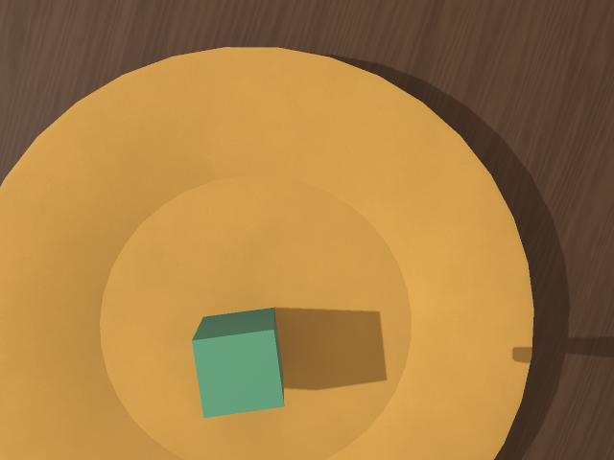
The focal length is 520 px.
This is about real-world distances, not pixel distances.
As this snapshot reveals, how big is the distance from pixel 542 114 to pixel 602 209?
0.057 metres

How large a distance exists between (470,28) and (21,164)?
21.0 cm

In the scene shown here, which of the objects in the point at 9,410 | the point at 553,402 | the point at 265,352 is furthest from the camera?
the point at 553,402

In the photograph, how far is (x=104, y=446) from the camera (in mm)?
247

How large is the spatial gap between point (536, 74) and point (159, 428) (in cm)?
24.9

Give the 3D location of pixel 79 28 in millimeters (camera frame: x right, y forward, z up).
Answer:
(-102, 232, 90)

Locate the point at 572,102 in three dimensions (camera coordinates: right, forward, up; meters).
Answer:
(0.127, 0.248, 0.061)

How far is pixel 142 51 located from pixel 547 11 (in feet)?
0.618

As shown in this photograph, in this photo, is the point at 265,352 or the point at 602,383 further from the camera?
the point at 602,383

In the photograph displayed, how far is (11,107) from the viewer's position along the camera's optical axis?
0.234 meters

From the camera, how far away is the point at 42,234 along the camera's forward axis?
0.229m

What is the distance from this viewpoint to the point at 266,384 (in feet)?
0.712

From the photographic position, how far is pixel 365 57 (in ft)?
0.789

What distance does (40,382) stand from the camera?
23.8 cm

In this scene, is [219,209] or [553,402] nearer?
[219,209]

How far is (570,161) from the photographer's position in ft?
0.826

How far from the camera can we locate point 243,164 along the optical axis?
23.8 cm

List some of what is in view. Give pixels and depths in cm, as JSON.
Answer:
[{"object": "block", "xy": [239, 362], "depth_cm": 21.5}, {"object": "plate", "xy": [253, 228], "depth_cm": 24.3}]
